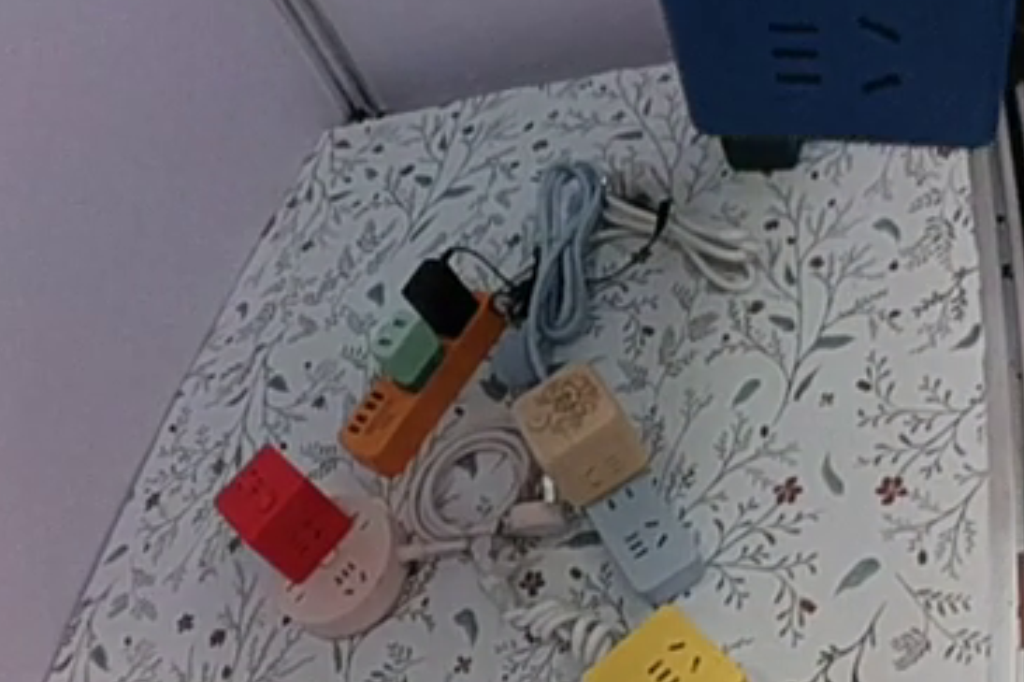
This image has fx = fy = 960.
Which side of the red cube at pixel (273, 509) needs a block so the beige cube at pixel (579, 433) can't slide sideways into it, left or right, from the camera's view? right
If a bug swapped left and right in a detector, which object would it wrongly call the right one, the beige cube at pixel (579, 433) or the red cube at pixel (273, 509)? the red cube
